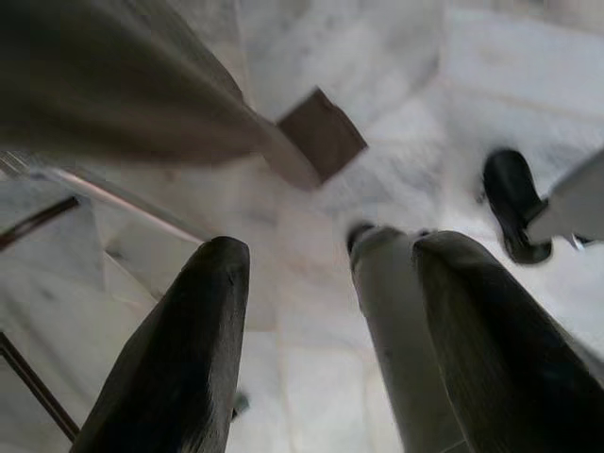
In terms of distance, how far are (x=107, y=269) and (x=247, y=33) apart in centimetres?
47.8

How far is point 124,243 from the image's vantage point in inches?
26.68

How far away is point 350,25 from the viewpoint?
0.61m

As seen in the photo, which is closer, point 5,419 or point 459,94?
point 459,94

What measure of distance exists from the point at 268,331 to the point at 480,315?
0.64 meters

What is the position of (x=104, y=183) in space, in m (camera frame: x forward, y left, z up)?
(0.414, 0.220, 0.045)

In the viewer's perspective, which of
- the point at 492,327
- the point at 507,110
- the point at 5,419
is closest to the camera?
the point at 492,327

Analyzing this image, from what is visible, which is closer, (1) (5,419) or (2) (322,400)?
(2) (322,400)

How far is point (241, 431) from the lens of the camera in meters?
0.71

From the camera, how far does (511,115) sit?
602mm

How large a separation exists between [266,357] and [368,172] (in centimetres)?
37.0

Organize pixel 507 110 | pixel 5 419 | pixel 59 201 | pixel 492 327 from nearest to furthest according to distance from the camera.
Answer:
pixel 492 327 < pixel 507 110 < pixel 59 201 < pixel 5 419

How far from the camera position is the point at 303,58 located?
62.1cm

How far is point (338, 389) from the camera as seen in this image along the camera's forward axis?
68.5 cm

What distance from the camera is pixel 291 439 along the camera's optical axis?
707 mm

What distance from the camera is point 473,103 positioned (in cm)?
60.4

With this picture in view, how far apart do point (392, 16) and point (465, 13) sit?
0.366 feet

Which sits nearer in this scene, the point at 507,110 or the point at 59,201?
the point at 507,110

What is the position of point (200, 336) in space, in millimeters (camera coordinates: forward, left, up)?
(62, 17, -18)

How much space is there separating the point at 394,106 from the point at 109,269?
572 mm

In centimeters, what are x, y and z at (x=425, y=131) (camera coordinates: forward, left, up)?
(61.5, -18.9, 15.0)

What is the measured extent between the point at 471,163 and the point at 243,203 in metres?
0.38

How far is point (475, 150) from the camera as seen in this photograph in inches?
24.13
